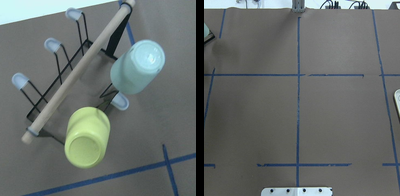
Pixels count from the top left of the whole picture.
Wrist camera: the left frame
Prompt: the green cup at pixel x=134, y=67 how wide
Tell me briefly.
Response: Around 2.2 inches across.

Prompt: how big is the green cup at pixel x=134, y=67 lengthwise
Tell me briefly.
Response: close to 3.5 inches

